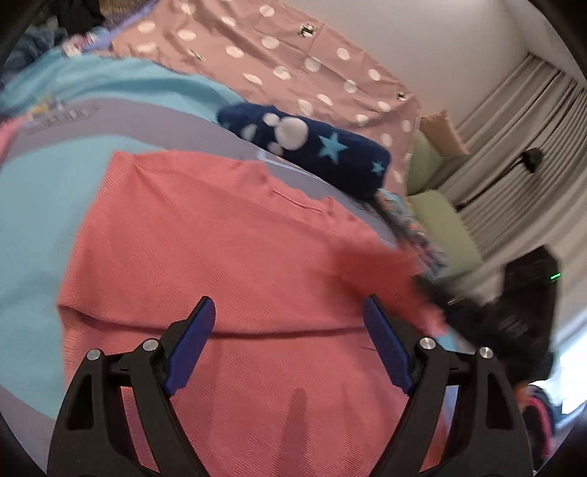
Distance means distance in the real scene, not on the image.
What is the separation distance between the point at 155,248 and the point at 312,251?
14.7 cm

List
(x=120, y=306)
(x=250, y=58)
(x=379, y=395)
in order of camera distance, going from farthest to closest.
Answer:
(x=250, y=58)
(x=379, y=395)
(x=120, y=306)

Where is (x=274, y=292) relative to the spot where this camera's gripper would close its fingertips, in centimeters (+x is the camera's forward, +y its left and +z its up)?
(4.0, 1.3, -0.6)

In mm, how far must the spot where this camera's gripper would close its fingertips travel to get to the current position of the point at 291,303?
46

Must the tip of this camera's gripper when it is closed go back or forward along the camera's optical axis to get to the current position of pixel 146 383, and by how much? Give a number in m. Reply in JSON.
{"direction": "back", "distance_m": 0.082}

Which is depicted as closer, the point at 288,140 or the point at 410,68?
the point at 288,140

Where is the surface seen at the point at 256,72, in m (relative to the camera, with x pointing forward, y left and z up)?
(0.587, 0.115, 0.550)

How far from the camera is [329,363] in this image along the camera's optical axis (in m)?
0.159

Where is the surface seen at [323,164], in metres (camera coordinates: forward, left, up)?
(0.386, -0.057, 0.135)

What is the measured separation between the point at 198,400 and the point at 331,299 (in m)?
0.144

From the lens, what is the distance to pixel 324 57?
726mm

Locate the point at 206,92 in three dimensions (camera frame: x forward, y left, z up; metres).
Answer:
(0.400, 0.189, 0.329)

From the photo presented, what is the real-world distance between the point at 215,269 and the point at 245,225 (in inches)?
2.15

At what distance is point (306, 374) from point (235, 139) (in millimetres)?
304

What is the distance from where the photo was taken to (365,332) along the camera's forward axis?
0.203 meters

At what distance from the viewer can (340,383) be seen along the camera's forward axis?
0.496 ft

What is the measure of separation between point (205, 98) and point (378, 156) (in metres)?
0.382

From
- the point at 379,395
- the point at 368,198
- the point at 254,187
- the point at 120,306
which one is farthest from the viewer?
the point at 368,198

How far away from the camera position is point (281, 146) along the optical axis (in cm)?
38.6

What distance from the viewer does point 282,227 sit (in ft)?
0.725

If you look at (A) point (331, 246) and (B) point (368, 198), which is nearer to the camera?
(A) point (331, 246)

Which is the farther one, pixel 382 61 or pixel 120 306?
pixel 382 61

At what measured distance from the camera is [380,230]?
1.266 feet

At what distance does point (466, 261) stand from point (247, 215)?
1.121m

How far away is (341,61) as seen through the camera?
0.756 m

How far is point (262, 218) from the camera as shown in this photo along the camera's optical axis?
0.212m

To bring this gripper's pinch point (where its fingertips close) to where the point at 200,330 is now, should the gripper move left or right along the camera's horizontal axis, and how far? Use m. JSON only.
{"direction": "left", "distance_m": 0.041}
